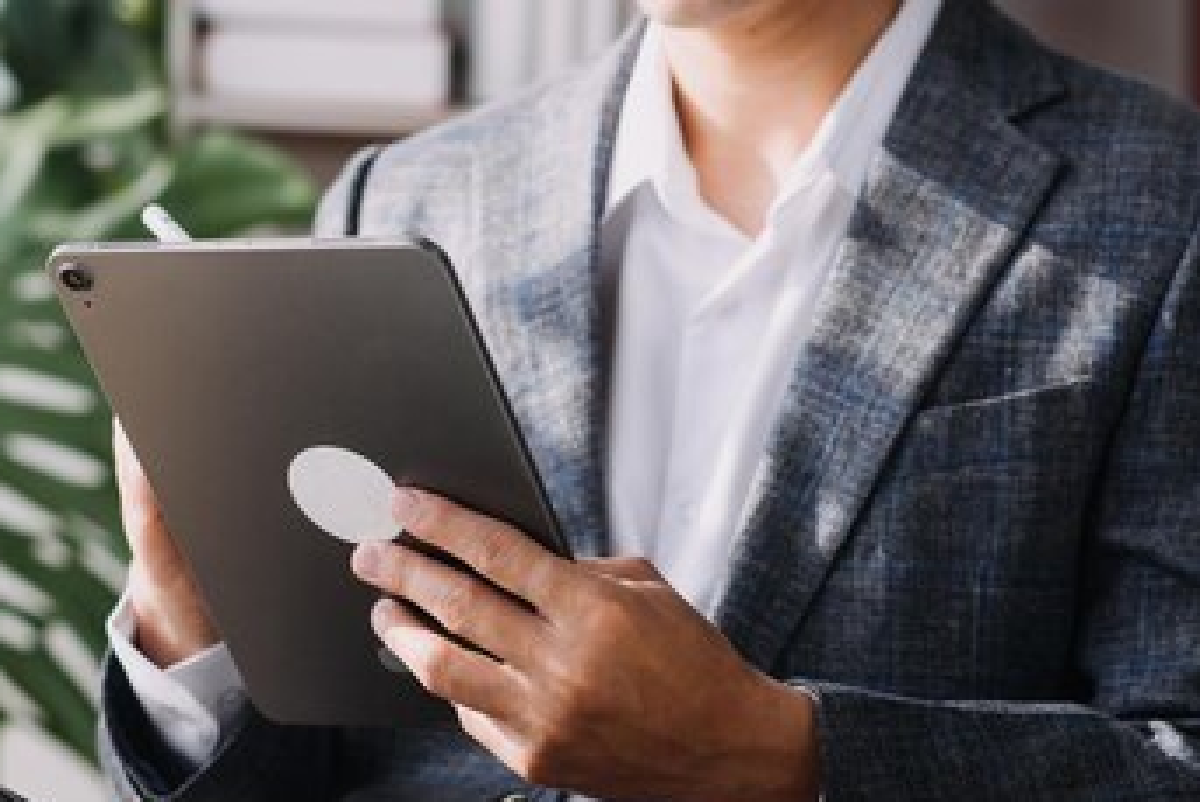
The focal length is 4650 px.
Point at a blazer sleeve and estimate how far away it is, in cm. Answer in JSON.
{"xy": [1180, 593], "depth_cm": 234.0}
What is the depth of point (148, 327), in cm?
216.2
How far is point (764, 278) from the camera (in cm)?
249.4
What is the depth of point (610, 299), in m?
2.54
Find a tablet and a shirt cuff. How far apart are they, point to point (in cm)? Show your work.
Tablet: pixel (299, 439), depth ≈ 215.0 cm
Shirt cuff: pixel (176, 691), depth ≈ 235.0 cm
Gap across the image ≈ 14.6 cm
Depth gap = 235.0 - 215.0 = 20.0 cm
Distance = √(gap across the image² + depth gap²) = √(14.6² + 20.0²) = 24.8 cm
